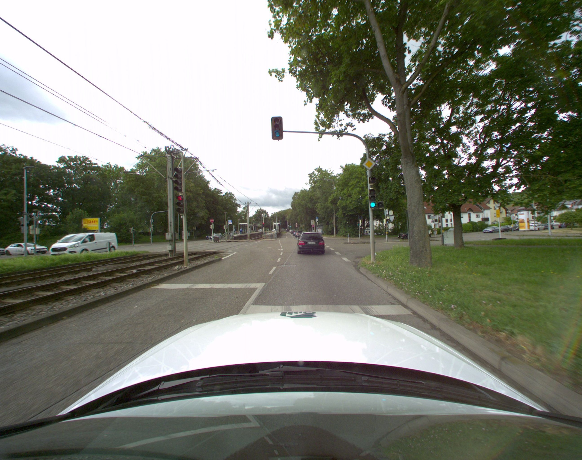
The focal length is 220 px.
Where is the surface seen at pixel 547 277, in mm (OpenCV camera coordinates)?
(5929, 1139, 5115)

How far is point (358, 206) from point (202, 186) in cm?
4985

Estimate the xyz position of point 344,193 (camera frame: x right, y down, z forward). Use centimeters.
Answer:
(841, -593, 3745)

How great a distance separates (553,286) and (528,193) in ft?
17.7

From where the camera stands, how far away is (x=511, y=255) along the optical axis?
9.04 m

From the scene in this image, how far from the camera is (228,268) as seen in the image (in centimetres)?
906

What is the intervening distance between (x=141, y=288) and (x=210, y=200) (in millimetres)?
65090

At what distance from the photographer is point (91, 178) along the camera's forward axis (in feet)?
148

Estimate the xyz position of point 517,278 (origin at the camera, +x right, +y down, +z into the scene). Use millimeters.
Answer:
(5217, 1149, 5106)

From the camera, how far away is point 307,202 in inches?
2508

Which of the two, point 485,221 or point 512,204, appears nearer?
point 512,204

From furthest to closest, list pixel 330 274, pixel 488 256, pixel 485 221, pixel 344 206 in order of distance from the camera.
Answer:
pixel 485 221 > pixel 344 206 > pixel 488 256 > pixel 330 274

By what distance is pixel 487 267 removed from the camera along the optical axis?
6571mm

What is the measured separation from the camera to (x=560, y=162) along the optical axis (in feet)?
27.2

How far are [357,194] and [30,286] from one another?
3398 centimetres

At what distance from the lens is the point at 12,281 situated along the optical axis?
819cm

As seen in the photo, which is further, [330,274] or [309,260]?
[309,260]

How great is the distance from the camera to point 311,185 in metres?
61.8

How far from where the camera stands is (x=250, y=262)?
35.5 feet

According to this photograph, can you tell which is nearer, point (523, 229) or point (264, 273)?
point (264, 273)

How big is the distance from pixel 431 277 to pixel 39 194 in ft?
189

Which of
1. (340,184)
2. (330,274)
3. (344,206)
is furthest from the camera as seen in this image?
(340,184)

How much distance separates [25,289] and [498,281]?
41.9 ft
